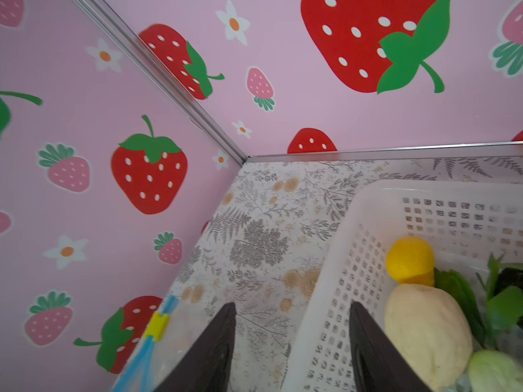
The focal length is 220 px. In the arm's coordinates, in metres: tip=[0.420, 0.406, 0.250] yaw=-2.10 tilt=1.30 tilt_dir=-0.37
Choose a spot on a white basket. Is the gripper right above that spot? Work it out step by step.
White basket: pixel (348, 238)
Going straight down, the gripper lands at: (400, 380)
Offset right in the image: about 0.002 m
Offset up in the image: about 0.106 m
Image right, in the arm's axes = (cos(yaw), sin(yaw)) = (cos(-2.10), sin(-2.10)) = (-0.505, -0.863)
Image up, in the arm's axes = (-sin(yaw), cos(yaw)) = (0.863, -0.505)
Move = offset right * image right + offset up * image up = 0.002 * (-0.505, -0.863) + 0.106 * (0.863, -0.505) = (0.090, -0.055) m
Goal = tip + move = (0.420, 0.406) + (0.090, -0.055) = (0.510, 0.351) m
Distance to move = sqrt(0.090^2 + (-0.055)^2) = 0.105 m
Lined up (within 0.02 m)? 0.105 >= 0.02, so no
